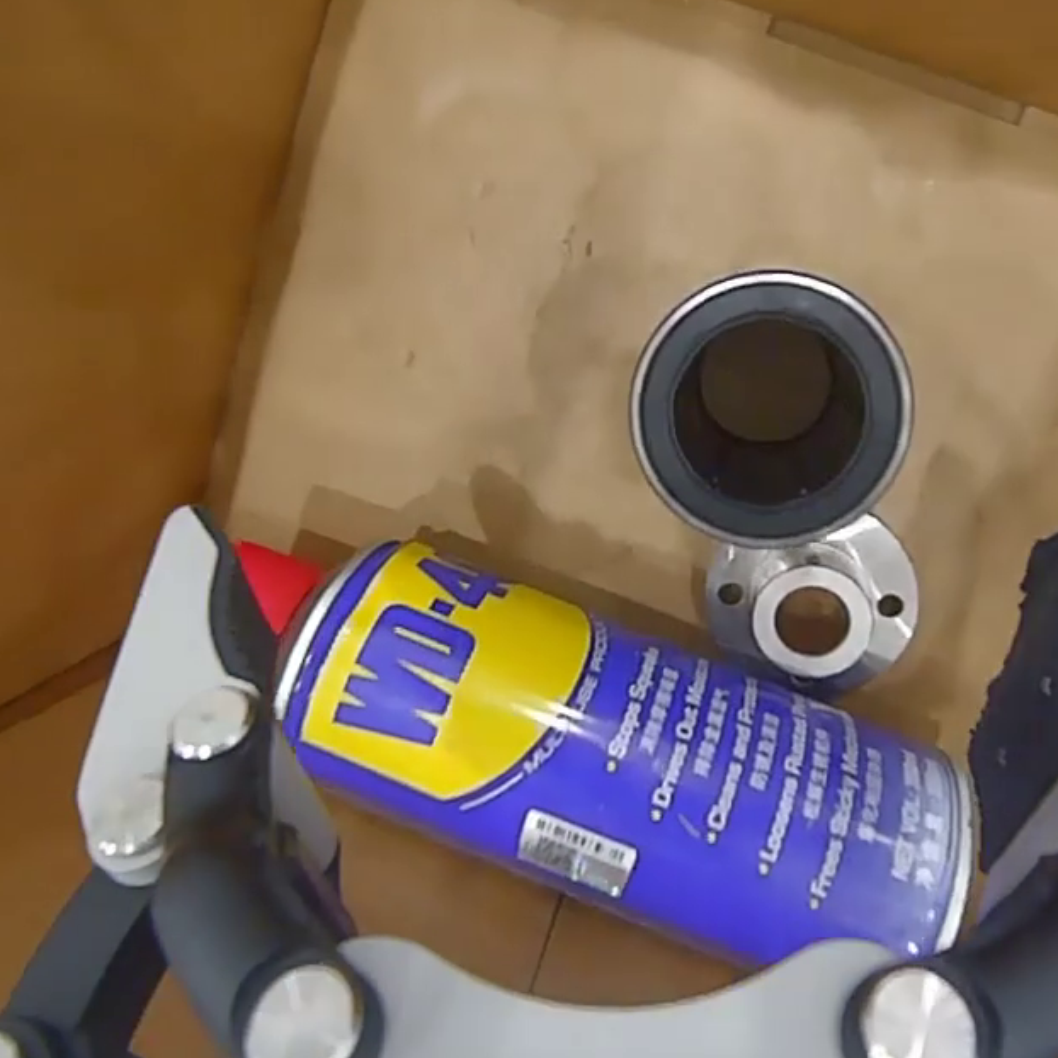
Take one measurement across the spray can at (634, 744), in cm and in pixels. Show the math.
Actual size ~ 5.9 cm
Edges: (574, 893), (675, 646)
Size in pixels = sqrt((675 - 574)**2 + (893 - 646)**2) = 267 px
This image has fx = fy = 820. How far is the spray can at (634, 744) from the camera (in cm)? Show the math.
Depth = focal length * actual size / size in pixels = 820 * 5.9 / 267 = 18.1 cm
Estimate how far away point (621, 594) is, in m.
0.232
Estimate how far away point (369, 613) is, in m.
0.186
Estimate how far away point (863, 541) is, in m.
0.208
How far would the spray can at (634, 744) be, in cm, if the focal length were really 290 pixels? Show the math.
Depth = focal length * actual size / size in pixels = 290 * 5.9 / 267 = 6.4 cm
